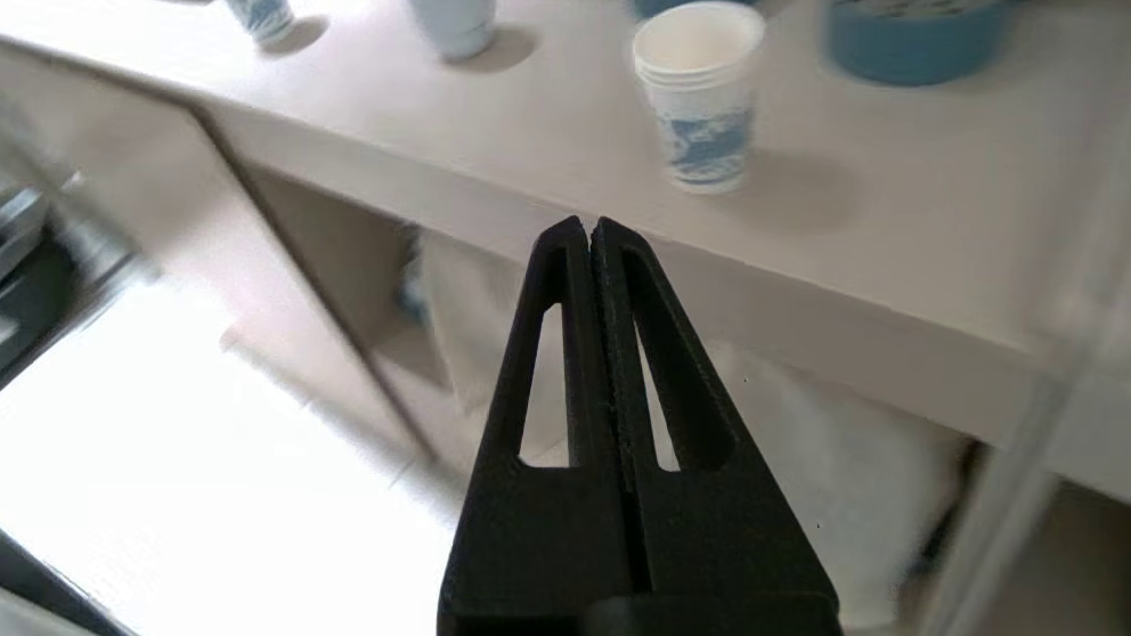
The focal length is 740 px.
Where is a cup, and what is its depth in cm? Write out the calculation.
Pixel: (694, 46)
Edge pixels: (681, 188), (702, 1)
Span in the image = √((702 − 681)² + (188 − 1)²) = 188 px
True span ≈ 11.3 cm
Depth = focal length × true span ÷ span in the image = 740 × 11.3 ÷ 188 = 44.5 cm
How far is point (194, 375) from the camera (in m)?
1.79
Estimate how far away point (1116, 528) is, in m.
0.72
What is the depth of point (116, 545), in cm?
155.7
